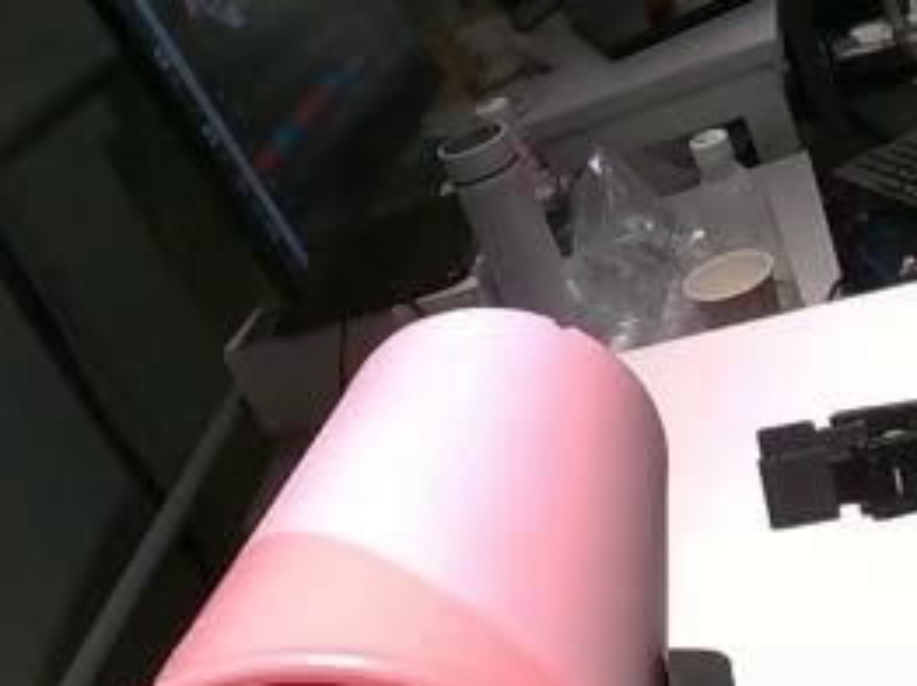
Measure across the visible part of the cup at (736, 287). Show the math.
True size ≈ 6.5 cm
Edge pixels: (688, 299), (773, 278)
Size in the image = √((773 - 688)² + (299 - 278)²) = 88 px
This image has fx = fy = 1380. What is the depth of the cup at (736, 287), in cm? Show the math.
Distance from the camera = focal length · true size / size in the image = 1380 · 6.5 / 88 = 101.9 cm
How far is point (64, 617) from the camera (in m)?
1.32
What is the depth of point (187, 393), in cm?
164.7
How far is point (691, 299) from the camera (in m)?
1.03
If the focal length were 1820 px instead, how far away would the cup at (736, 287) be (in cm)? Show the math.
Distance from the camera = focal length · true size / size in the image = 1820 · 6.5 / 88 = 134.4 cm
